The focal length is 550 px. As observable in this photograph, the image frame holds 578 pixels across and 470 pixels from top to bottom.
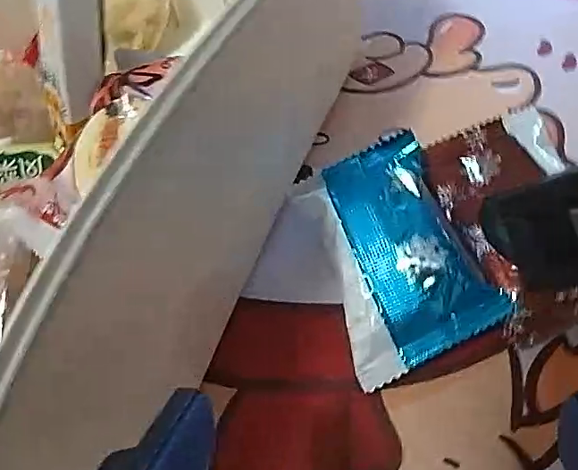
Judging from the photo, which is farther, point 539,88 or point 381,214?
point 539,88

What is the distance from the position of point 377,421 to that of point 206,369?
0.057m

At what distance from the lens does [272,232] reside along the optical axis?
0.204 meters

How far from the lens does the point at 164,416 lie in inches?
3.94

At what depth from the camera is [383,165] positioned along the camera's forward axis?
0.182 m

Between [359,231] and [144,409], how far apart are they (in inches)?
3.27

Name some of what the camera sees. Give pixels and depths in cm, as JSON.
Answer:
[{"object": "brown packet", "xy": [477, 177], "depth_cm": 17.9}, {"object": "blue foil packet", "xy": [414, 262], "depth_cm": 16.0}, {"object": "white bin", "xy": [169, 222], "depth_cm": 13.6}]

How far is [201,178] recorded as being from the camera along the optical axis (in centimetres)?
14.5

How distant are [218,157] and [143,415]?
7.4cm

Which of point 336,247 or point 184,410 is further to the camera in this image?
point 336,247

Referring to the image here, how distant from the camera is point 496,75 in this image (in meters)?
0.227

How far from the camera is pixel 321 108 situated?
0.217m

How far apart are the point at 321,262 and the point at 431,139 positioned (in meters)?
0.070

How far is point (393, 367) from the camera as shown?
0.158 meters

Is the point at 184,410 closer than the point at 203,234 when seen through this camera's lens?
Yes

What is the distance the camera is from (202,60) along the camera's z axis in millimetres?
131

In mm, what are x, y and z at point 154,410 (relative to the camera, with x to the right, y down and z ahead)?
(-39, 49, 148)

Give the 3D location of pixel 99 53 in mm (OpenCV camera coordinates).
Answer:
(-75, -70, 197)
